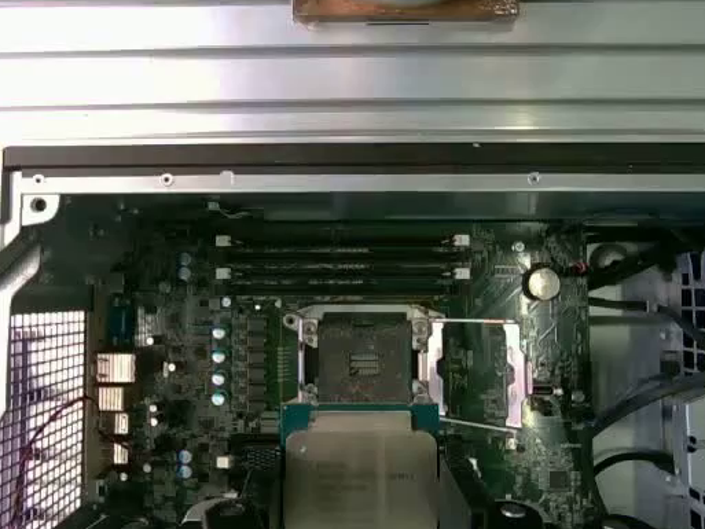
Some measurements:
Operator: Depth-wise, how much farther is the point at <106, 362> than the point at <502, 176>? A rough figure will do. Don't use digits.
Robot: One hundred eleven millimetres.
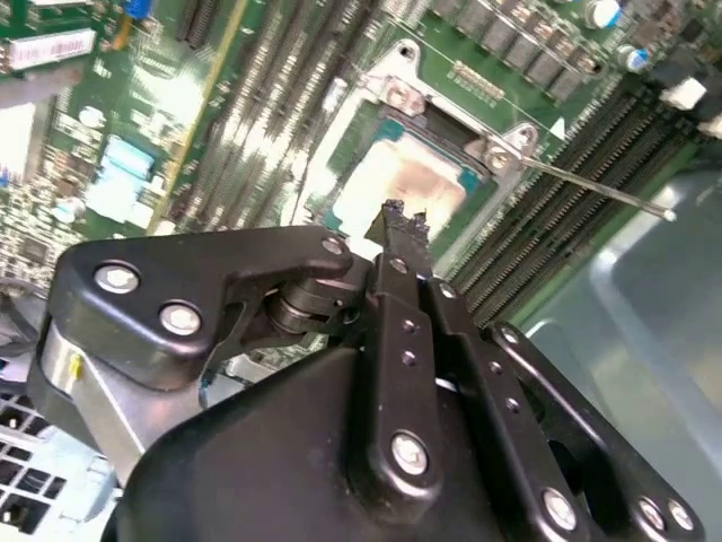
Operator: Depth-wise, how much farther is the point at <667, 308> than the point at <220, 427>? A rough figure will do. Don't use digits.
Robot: One hundred one millimetres.
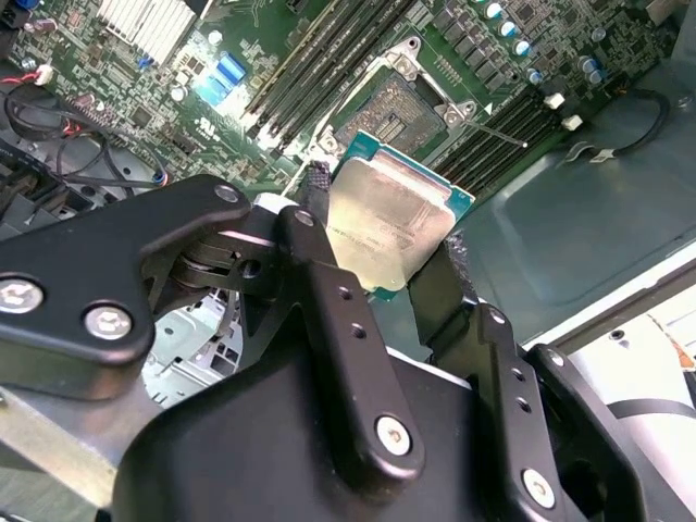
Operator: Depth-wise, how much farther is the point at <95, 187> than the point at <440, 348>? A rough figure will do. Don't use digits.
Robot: Two hundred twenty millimetres.
